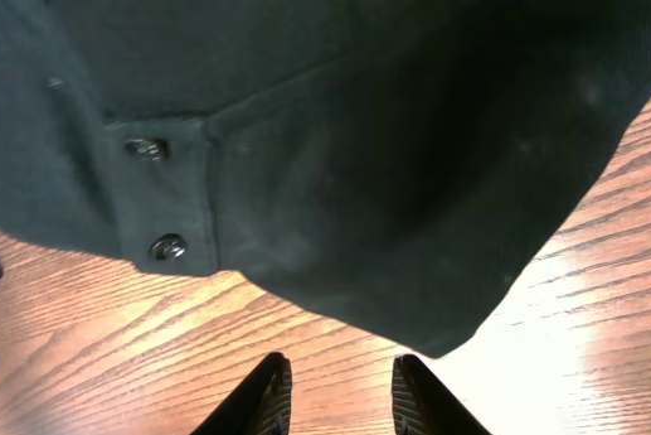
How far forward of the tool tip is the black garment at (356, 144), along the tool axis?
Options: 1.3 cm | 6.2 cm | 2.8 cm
6.2 cm

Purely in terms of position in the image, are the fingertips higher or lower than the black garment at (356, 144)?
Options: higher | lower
lower

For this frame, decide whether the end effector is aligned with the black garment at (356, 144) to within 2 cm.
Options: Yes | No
No

